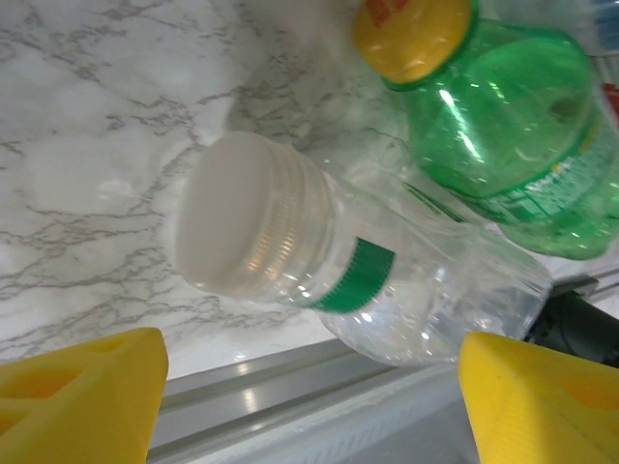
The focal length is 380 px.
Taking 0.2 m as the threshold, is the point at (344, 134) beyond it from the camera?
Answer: no
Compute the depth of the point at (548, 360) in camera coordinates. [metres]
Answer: about 0.074 m
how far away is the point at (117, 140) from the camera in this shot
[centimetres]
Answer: about 9.7 cm
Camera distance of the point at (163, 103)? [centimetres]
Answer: about 9.9 cm
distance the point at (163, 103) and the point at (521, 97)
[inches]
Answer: about 4.0 in
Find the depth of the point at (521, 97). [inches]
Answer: about 4.3 in
